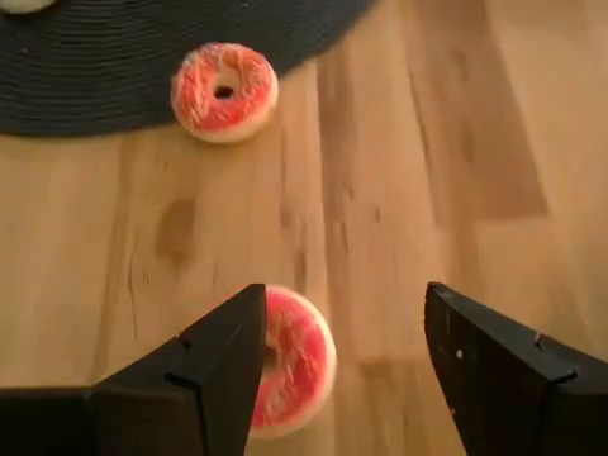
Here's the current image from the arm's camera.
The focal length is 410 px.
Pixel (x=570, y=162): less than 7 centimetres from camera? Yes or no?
no
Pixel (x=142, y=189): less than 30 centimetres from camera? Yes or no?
yes
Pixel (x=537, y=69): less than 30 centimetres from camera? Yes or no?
yes
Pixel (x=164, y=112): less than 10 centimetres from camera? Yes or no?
no
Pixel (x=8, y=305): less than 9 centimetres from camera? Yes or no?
no
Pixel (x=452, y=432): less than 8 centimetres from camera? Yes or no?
no
